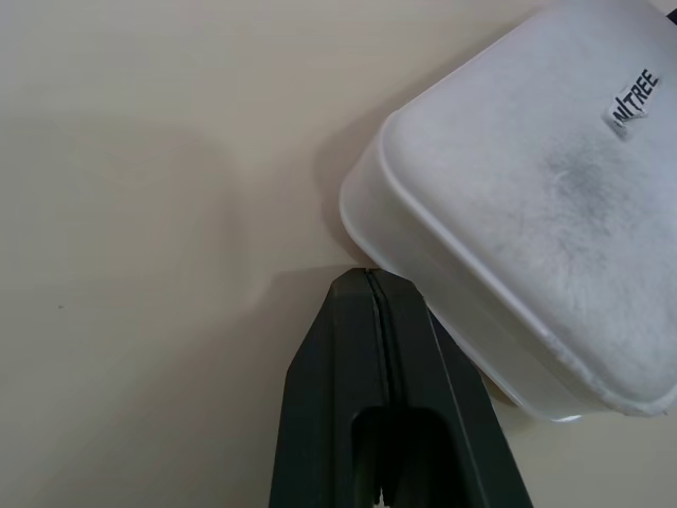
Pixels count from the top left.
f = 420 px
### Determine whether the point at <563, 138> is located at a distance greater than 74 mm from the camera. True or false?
true

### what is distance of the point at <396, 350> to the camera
about 64 mm

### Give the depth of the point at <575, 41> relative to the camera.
about 116 mm

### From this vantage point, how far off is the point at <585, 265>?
about 80 mm

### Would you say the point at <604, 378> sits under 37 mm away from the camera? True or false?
false

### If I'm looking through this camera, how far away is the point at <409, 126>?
about 83 mm

